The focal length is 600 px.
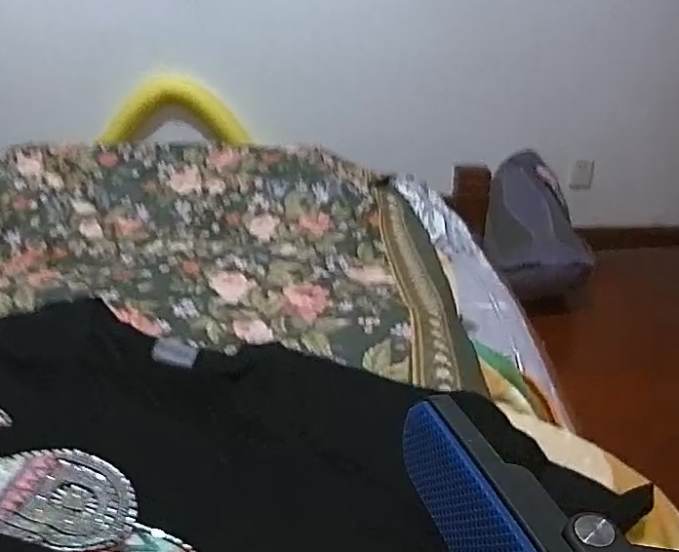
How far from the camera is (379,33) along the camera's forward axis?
156.0 centimetres

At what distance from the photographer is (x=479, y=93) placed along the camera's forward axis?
167.4 cm

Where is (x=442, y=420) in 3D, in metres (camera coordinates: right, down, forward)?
(0.021, 0.028, 0.115)

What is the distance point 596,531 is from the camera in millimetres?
82

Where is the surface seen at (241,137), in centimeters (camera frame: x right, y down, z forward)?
(-26.5, -38.6, 163.6)

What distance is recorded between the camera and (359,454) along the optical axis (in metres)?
0.388

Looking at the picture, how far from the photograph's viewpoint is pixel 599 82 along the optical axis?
5.559ft

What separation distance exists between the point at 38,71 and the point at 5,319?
4.377ft

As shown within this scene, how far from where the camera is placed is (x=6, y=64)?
145.5cm

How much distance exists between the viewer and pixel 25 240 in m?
0.744

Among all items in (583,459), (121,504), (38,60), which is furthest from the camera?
(38,60)

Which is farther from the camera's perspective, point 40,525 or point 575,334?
point 575,334

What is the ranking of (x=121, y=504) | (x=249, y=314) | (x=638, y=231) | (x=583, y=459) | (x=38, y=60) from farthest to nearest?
(x=638, y=231) → (x=38, y=60) → (x=249, y=314) → (x=583, y=459) → (x=121, y=504)

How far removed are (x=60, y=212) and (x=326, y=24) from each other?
1.025 meters

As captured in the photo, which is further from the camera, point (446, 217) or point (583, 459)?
point (446, 217)

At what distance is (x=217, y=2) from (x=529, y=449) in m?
1.433

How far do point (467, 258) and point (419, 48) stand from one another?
3.286 ft

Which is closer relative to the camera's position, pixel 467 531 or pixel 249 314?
pixel 467 531

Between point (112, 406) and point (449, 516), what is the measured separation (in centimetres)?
33.5

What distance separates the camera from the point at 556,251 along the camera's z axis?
4.869 feet

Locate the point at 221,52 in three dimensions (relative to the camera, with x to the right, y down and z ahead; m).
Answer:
(-0.297, -0.605, 1.535)

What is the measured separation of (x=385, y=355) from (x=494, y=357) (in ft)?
0.364

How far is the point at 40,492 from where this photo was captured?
30.9 centimetres
